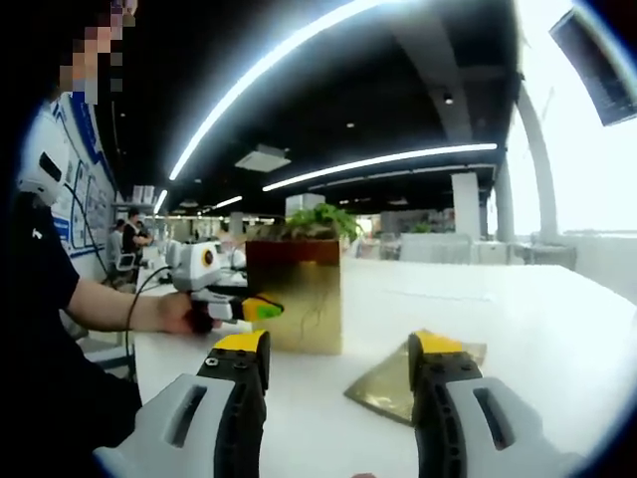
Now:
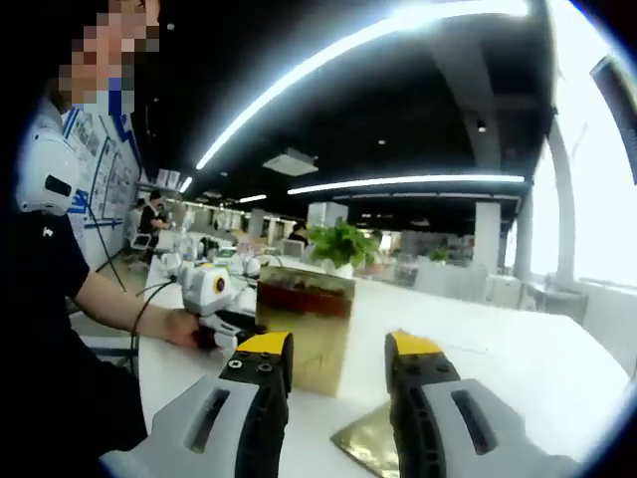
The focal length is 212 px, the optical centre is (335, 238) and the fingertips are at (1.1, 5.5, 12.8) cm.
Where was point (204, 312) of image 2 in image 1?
[195, 286]
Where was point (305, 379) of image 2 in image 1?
[302, 342]
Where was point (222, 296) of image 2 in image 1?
[211, 270]
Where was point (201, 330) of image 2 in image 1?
[194, 307]
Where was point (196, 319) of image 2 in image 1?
[188, 296]
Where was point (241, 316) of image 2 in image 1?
[232, 287]
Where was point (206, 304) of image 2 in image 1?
[196, 277]
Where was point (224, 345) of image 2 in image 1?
[218, 315]
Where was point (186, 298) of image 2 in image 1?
[176, 276]
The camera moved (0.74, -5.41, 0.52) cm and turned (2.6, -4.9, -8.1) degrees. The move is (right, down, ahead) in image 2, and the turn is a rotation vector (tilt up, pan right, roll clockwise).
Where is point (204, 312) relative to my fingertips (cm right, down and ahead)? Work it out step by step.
In image 1: (195, 286)
Lens distortion: too large to triangulate
Depth ~ 24.4 cm
Right of the camera ~ -18.5 cm
Down from the camera ~ 10.4 cm
From the fingertips = (right, down, depth) - fingertips = (-18.5, 10.4, 24.4) - (1.1, 5.5, 12.8) = (-19.6, 4.9, 11.6) cm
Between the fingers? no
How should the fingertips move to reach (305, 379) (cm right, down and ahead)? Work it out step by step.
In image 1: (302, 342)
Lens distortion: too large to triangulate
Depth ~ 23.7 cm
Right of the camera ~ -4.1 cm
Down from the camera ~ 19.1 cm
From the fingertips = (right, down, depth) - fingertips = (-4.1, 19.1, 23.7) - (1.1, 5.5, 12.8) = (-5.2, 13.6, 10.9) cm
Between the fingers? no
